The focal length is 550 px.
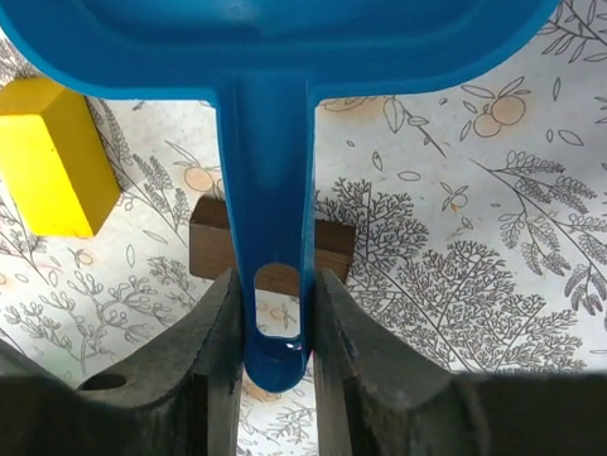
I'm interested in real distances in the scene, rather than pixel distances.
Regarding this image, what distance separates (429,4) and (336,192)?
8.6 cm

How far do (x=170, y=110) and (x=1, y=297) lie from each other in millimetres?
156

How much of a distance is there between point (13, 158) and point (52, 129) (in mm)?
19

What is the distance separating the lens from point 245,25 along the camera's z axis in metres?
0.125

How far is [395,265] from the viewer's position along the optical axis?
21.6 centimetres

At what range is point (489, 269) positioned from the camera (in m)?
0.211

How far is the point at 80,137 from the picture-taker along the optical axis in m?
0.180

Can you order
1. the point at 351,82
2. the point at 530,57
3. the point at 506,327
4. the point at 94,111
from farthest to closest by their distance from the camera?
the point at 506,327
the point at 94,111
the point at 530,57
the point at 351,82

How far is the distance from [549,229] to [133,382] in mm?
163

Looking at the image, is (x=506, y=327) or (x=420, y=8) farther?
(x=506, y=327)

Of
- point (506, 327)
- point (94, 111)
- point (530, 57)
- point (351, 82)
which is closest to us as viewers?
point (351, 82)

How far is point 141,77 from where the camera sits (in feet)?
0.379

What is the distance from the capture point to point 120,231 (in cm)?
22.4

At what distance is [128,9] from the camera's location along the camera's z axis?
0.407ft

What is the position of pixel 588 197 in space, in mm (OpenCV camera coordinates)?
(94, -10, 183)

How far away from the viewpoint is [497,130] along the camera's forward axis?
17.1 centimetres

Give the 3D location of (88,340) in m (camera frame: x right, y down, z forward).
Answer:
(-0.113, 0.059, 0.282)

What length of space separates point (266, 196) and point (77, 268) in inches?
6.12

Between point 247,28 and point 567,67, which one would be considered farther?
point 567,67

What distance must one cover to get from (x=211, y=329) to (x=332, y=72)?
5.8 cm

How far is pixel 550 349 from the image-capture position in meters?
0.237

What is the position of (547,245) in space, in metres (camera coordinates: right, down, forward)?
(0.087, 0.006, 0.199)

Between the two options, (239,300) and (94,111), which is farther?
(94,111)
